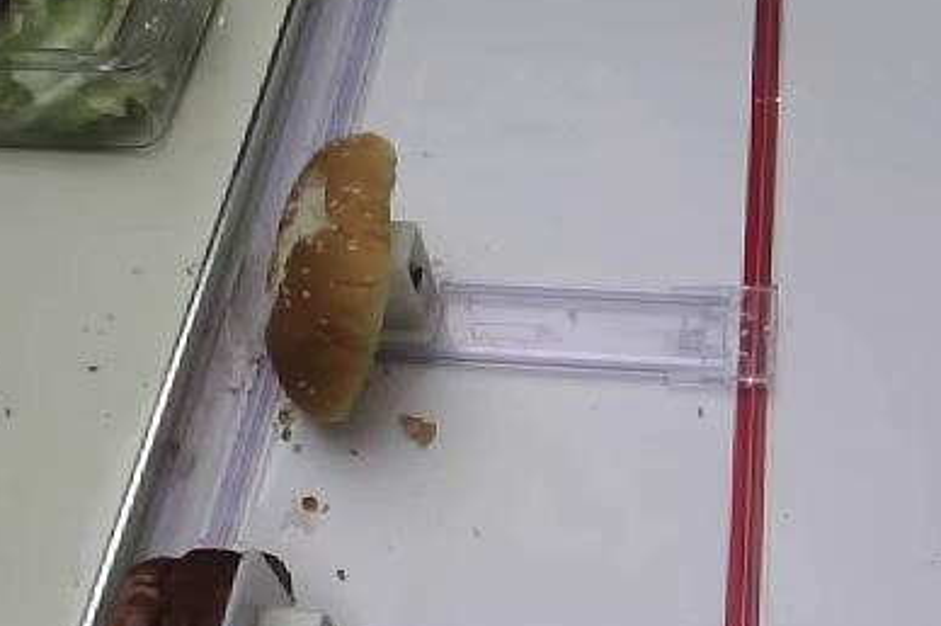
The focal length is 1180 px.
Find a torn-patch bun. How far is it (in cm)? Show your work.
Position in the image: (328, 282)
Edges: (323, 421), (336, 142)
Span in pixels = sqrt((336 - 323)^2 + (421 - 142)^2) = 279 px
True span ≈ 8.4 cm
Depth = focal length * true span / span in pixels = 1180 * 8.4 / 279 = 35.5 cm
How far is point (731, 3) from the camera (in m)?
0.490
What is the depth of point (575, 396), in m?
0.395
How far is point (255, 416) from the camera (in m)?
0.397
